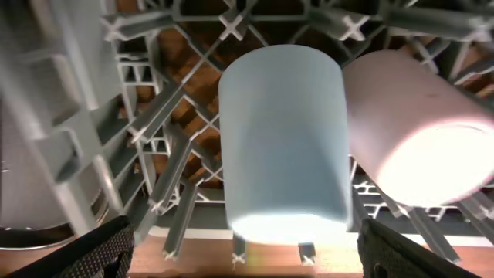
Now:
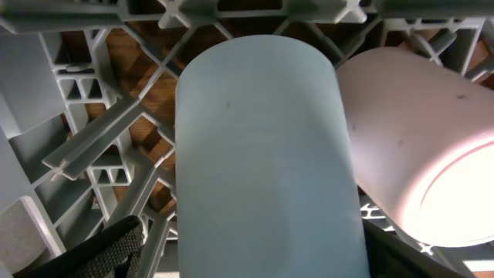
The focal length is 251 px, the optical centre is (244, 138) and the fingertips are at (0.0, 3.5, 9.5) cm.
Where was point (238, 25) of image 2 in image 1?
[267, 26]
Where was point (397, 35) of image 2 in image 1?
[398, 40]
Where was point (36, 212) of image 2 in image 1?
[103, 168]
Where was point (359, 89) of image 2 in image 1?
[360, 85]
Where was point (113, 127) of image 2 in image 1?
[167, 106]
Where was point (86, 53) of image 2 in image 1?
[142, 45]
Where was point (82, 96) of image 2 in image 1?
[137, 79]
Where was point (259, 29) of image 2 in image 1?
[284, 29]
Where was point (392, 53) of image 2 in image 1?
[391, 57]
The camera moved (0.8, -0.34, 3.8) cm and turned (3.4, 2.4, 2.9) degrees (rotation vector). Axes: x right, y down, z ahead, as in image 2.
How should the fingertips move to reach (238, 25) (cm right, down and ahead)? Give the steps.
Match in image 1: (267, 26)
Lens distortion: small
Without the rotation = (267, 26) rotated by (-3.4, -2.4, -2.9) degrees = (251, 43)
Parallax in y = 43 - 25 = 18 px
Pixels from centre = 43 - 138 = -95 px
Depth = (focal length × move down - pixels from centre × move ahead) / parallax = (251 × (-0.34) - (-95) × 3.8) / 18 = (-85.34 - (-361)) / 18 = 275.66 / 18 = 15.3 cm
Right of the camera = (x - centre x) × depth / focal length = (238 - 244) × 15.3 / 251 = -0.4 cm
Down from the camera = (y - centre y) × depth / focal length = (25 - 138) × 15.3 / 251 = -6.9 cm
Offset = (right, down, depth) - fingertips = (-0.4, -6.9, 15.3) - (0.0, 3.5, 9.5) = (-0.4, -10.4, 5.8) cm
If I closed now, would that point be between the fingertips? no
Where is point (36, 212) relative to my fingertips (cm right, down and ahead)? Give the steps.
Match in image 1: (103, 168)
Lens distortion: small
Without the rotation = (103, 168) rotated by (-3.4, -2.4, -2.9) degrees = (89, 192)
Parallax in x = 89 - 36 = 53 px
Pixels from centre = 89 - 244 = -155 px
Depth = (focal length × move right - pixels from centre × move ahead) / parallax = (251 × 0.8 - (-155) × 3.8) / 53 = (200.8 - (-589)) / 53 = 789.8 / 53 = 14.9 cm
Right of the camera ≈ -12.5 cm
Down from the camera ≈ 4.5 cm
Offset = (right, down, depth) - fingertips = (-12.5, 4.5, 14.9) - (0.0, 3.5, 9.5) = (-12.5, 1.0, 5.4) cm
If I closed now, would that point be between the fingertips? no
